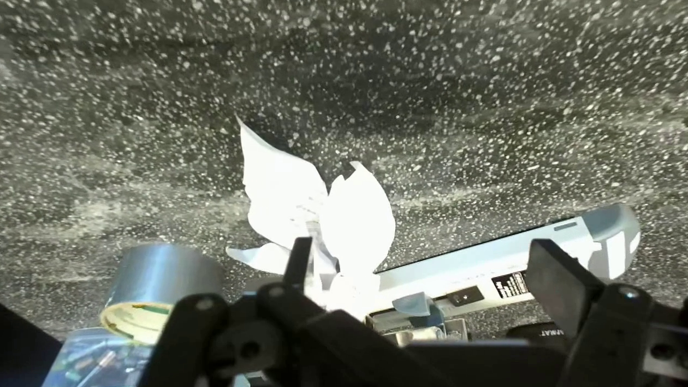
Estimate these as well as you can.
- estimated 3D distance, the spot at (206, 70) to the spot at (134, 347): 33.8 cm
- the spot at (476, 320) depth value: 42.4 cm
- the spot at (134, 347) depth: 40.9 cm
